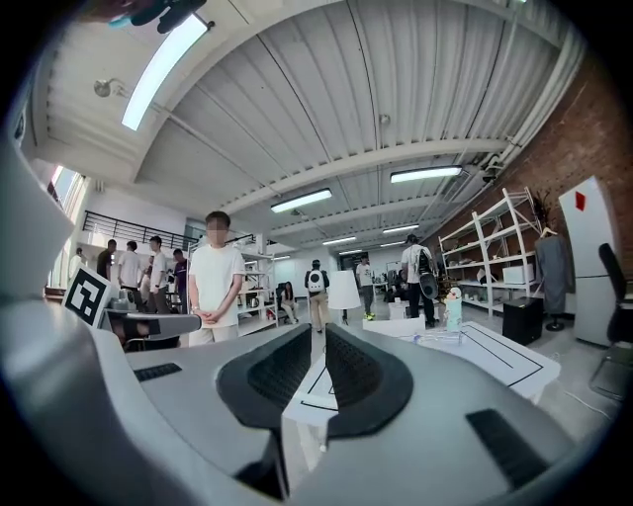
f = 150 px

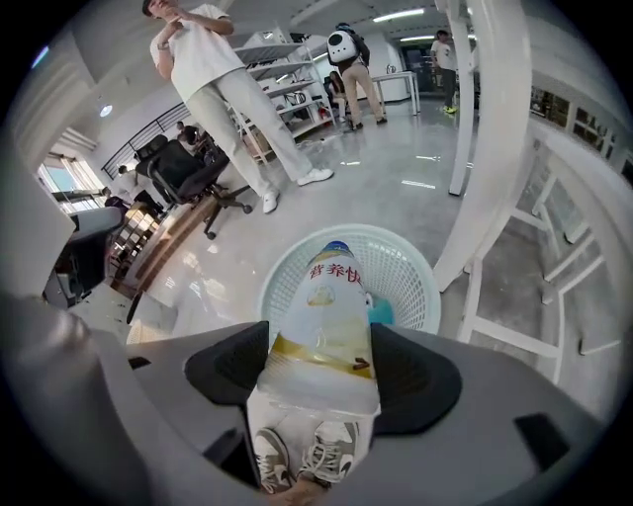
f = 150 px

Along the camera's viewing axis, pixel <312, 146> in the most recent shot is 1.8 m out.
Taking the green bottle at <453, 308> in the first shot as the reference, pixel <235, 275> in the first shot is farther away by 0.5 m.
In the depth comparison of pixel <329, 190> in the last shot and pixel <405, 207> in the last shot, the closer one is pixel <405, 207> in the last shot.
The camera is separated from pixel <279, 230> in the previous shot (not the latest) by 4.6 m.
